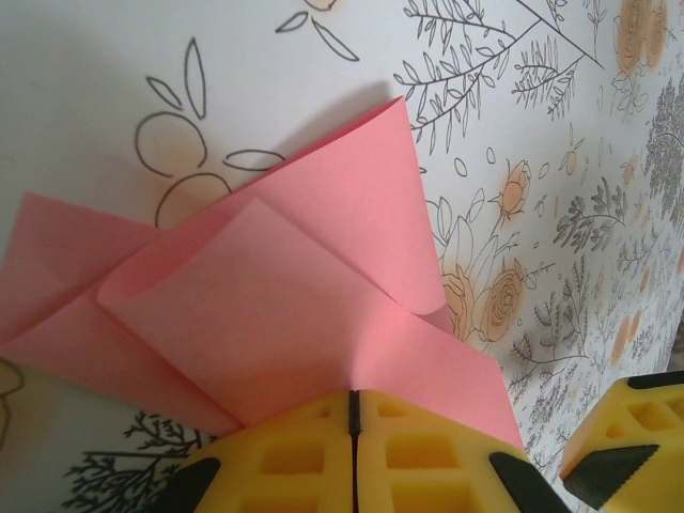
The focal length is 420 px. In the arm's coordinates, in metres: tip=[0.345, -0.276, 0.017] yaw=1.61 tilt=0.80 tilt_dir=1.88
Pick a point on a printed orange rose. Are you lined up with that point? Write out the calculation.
Printed orange rose: pixel (456, 285)
Where the gripper would land if it went straight down: (345, 404)
Gap right in the picture: about 0.044 m
Gap up in the picture: about 0.018 m
Picture right, in the arm's axes = (cos(yaw), sin(yaw)) = (cos(1.61), sin(1.61)) = (-0.039, 0.999)
Picture up, in the arm's axes = (-sin(yaw), cos(yaw)) = (-0.999, -0.039)
Move = gap right * picture right + gap up * picture up = 0.044 * (-0.039, 0.999) + 0.018 * (-0.999, -0.039) = (-0.020, 0.043) m
New position = tip + move = (0.345, -0.276) + (-0.020, 0.043) = (0.325, -0.233) m
Distance to move = sqrt((-0.020)^2 + 0.043^2) = 0.047 m
Lined up (within 0.02 m)? 0.047 >= 0.02, so no
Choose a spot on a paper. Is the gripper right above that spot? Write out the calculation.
Paper: pixel (281, 299)
Where the gripper would land if it went straight down: (345, 404)
Gap right in the picture: about -0.018 m
Gap up in the picture: about 0.032 m
Picture right, in the arm's axes = (cos(yaw), sin(yaw)) = (cos(1.61), sin(1.61)) = (-0.039, 0.999)
Picture up, in the arm's axes = (-sin(yaw), cos(yaw)) = (-0.999, -0.039)
Move = gap right * picture right + gap up * picture up = -0.018 * (-0.039, 0.999) + 0.032 * (-0.999, -0.039) = (-0.031, -0.019) m
New position = tip + move = (0.345, -0.276) + (-0.031, -0.019) = (0.314, -0.295) m
Distance to move = sqrt((-0.031)^2 + (-0.019)^2) = 0.036 m
Lined up (within 0.02 m)? 0.036 >= 0.02, so no
